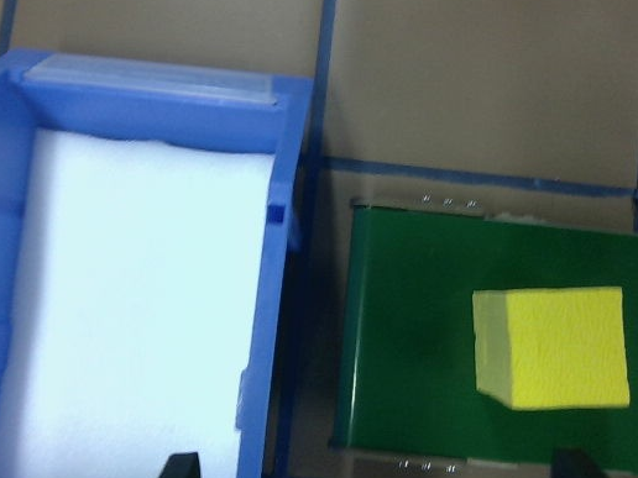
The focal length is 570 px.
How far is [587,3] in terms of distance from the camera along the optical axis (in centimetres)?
43.4

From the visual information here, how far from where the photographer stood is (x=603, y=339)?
0.280 m

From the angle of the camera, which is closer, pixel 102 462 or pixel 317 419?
pixel 102 462

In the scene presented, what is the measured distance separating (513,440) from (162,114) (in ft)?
0.969

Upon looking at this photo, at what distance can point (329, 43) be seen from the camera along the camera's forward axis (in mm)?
435

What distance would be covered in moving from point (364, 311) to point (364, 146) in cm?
13.9

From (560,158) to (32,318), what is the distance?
15.18 inches

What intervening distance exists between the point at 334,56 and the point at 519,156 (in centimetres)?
15.7

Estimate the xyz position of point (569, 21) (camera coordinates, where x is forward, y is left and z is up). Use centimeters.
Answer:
(43.2, -18.8, 16.4)

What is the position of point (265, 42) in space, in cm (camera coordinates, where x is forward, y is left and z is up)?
(43.6, 4.0, 14.8)

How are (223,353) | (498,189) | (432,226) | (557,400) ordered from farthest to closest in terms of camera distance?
(498,189)
(223,353)
(432,226)
(557,400)

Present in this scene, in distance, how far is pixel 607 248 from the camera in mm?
346

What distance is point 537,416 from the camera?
332 mm

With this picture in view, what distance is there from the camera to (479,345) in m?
0.332

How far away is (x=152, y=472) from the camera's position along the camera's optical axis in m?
0.368

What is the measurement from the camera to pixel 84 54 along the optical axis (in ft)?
1.436

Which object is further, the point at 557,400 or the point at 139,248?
the point at 139,248

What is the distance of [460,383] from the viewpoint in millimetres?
336

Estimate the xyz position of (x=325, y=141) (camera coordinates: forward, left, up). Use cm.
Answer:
(42.6, -0.5, 7.2)

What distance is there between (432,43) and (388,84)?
45 millimetres

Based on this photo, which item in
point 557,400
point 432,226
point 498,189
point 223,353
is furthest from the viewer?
point 498,189

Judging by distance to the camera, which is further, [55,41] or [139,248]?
[55,41]

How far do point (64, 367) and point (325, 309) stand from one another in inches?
7.02
